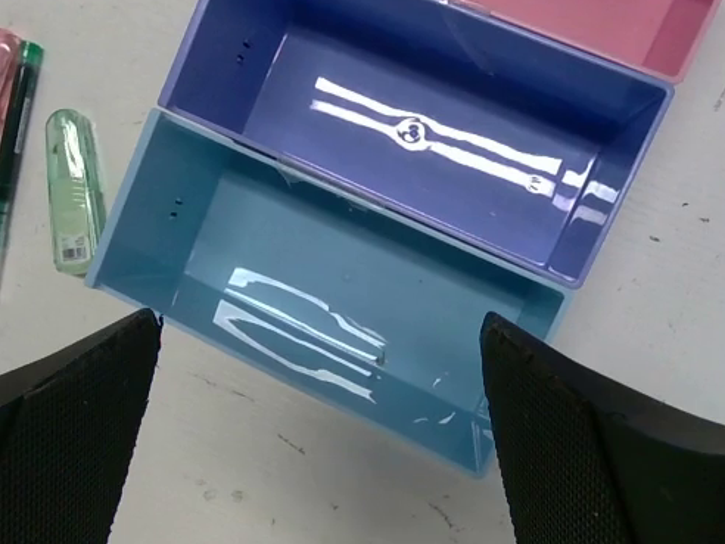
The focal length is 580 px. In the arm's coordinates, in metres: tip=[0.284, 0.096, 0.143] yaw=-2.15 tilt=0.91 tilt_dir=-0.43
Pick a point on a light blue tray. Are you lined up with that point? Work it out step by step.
Light blue tray: at (313, 267)
Where the gripper would land, going straight down: (379, 298)
Gap right in the picture ≈ -0.032 m
Gap up in the picture ≈ 0.014 m
Picture right, in the arm's axes = (cos(yaw), sin(yaw)) = (cos(-2.15), sin(-2.15)) = (-0.547, -0.837)
Picture up, in the arm's axes = (-sin(yaw), cos(yaw)) = (0.837, -0.547)
Move = gap right * picture right + gap up * picture up = -0.032 * (-0.547, -0.837) + 0.014 * (0.837, -0.547) = (0.029, 0.019) m
Target = tip + move = (0.284, 0.096) + (0.029, 0.019) = (0.313, 0.115) m
Distance to move = sqrt(0.029^2 + 0.019^2) = 0.035 m
Lined up (within 0.02 m)? 0.035 >= 0.02, so no
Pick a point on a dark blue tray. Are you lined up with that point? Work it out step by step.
Dark blue tray: at (431, 75)
Where the gripper would land, going straight down: (379, 298)
Gap right in the picture ≈ 0.024 m
Gap up in the picture ≈ 0.104 m
Picture right, in the arm's axes = (cos(yaw), sin(yaw)) = (cos(-2.15), sin(-2.15)) = (-0.547, -0.837)
Picture up, in the arm's axes = (-sin(yaw), cos(yaw)) = (0.837, -0.547)
Move = gap right * picture right + gap up * picture up = 0.024 * (-0.547, -0.837) + 0.104 * (0.837, -0.547) = (0.074, -0.077) m
Target = tip + move = (0.284, 0.096) + (0.074, -0.077) = (0.358, 0.019) m
Distance to move = sqrt(0.074^2 + (-0.077)^2) = 0.107 m
Lined up (within 0.02 m)? 0.107 >= 0.02, so no
